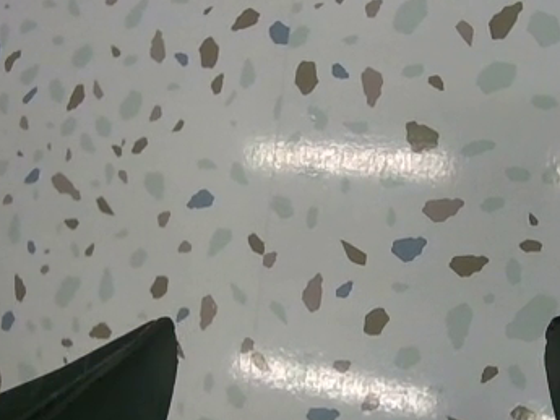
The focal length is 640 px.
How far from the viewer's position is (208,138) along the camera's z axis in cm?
39.3

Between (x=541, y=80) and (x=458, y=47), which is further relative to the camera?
(x=458, y=47)

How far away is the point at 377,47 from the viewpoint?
1.113 ft

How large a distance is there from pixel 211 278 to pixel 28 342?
0.16m

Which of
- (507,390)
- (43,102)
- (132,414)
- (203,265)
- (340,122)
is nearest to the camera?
(132,414)

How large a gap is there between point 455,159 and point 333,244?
0.259ft

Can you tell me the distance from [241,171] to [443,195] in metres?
0.12

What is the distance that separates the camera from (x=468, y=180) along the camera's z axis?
1.005 ft

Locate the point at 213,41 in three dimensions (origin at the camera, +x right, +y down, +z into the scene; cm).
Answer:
(-3.8, -10.0, 39.7)

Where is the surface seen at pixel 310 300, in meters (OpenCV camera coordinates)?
(0.017, 0.050, 0.347)

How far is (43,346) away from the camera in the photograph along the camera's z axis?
0.45 meters

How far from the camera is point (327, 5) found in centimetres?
35.8

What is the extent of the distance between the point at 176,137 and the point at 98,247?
92 millimetres

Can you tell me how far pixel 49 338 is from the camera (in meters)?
0.45

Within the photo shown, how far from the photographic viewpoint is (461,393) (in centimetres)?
29.8

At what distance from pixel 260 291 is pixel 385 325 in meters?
0.08

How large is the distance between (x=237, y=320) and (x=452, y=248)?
13.3 centimetres

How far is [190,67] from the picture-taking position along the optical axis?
0.41 metres

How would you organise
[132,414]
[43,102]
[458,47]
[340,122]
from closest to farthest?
[132,414], [458,47], [340,122], [43,102]

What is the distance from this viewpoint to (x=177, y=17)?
414 millimetres

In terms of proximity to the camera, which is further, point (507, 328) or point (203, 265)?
point (203, 265)

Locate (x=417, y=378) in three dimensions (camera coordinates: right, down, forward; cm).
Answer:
(6.9, 8.5, 31.0)
